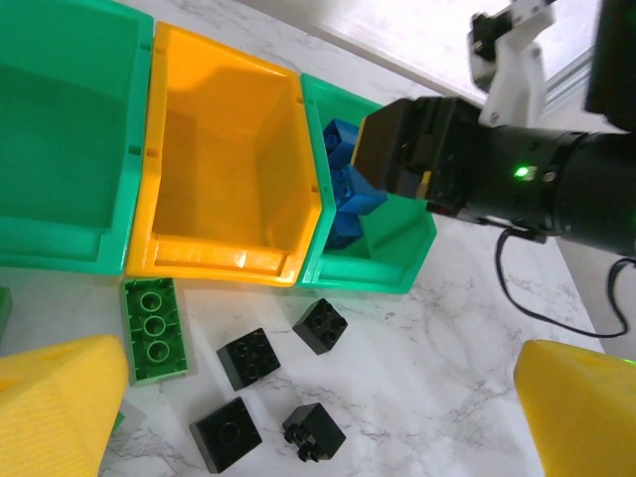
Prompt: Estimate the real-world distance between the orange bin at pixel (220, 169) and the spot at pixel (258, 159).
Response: It comes to 4.3 cm.

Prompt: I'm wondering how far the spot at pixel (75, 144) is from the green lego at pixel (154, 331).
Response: Just about 15.6 cm.

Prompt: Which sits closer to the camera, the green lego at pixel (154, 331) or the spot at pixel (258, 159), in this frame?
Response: The green lego at pixel (154, 331), I think.

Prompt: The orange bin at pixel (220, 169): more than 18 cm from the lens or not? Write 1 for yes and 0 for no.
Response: 1

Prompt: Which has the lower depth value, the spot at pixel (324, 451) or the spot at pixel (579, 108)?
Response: The spot at pixel (324, 451) is in front.

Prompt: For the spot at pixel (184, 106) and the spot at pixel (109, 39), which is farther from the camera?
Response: I'd go with the spot at pixel (184, 106).

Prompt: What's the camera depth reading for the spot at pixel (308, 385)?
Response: The camera is 30.3 cm from the spot at pixel (308, 385).

